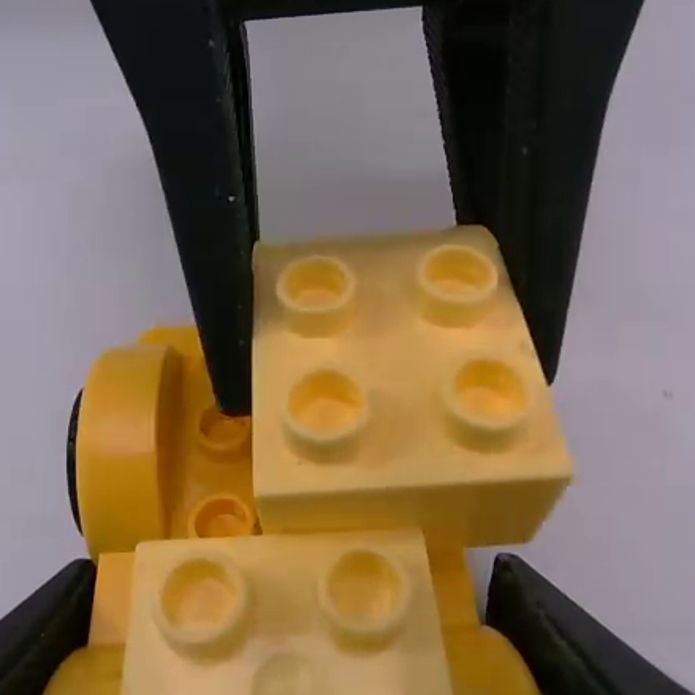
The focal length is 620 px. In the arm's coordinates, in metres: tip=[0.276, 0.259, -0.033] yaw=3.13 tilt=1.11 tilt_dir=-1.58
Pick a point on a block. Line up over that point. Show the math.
Block: pixel (402, 399)
Spot straight below the gripper: (294, 594)
Error right in the image ≈ 0.012 m
Error up in the image ≈ 0.010 m
Image right, in the arm's axes = (cos(yaw), sin(yaw)) = (cos(3.13), sin(3.13)) = (-1.000, 0.012)
Image up, in the arm's axes = (-sin(yaw), cos(yaw)) = (-0.012, -1.000)
Move = error right × image right + error up × image up = 0.012 × (-1.000, 0.012) + 0.010 × (-0.012, -1.000) = (-0.012, -0.010) m
Goal = tip + move = (0.276, 0.259) + (-0.012, -0.010) = (0.264, 0.249) m
Distance to move = √((-0.012)² + (-0.010)²) = 0.016 m
Lined up to begin with (within 0.02 m)? 0.016 < 0.02, so yes
